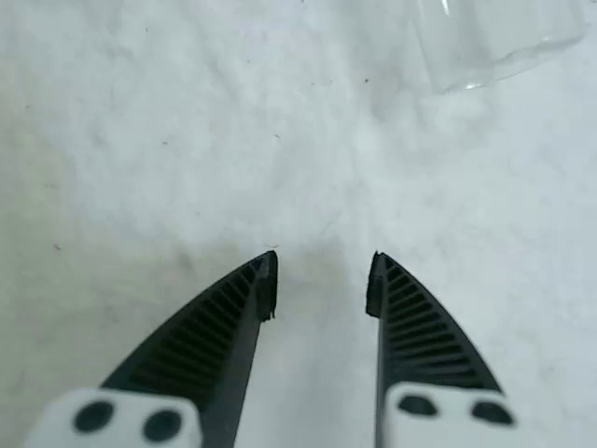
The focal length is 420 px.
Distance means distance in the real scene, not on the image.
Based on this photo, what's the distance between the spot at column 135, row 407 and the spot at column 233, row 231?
2.9 inches
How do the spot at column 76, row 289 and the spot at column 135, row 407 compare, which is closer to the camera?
the spot at column 135, row 407
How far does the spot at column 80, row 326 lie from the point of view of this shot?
5.3 inches
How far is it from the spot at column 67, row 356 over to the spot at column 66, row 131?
2.8 inches
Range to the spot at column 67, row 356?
5.2 inches
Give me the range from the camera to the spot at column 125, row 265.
5.4 inches
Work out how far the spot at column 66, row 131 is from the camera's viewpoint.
5.4 inches
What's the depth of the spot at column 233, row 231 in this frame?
5.5 inches
